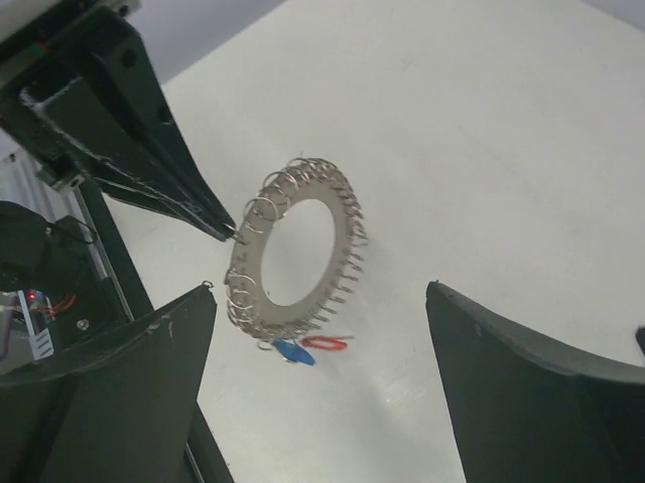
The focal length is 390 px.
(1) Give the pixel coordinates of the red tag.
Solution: (325, 343)
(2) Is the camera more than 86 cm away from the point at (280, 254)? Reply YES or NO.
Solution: NO.
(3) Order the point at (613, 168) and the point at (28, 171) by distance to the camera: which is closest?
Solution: The point at (613, 168).
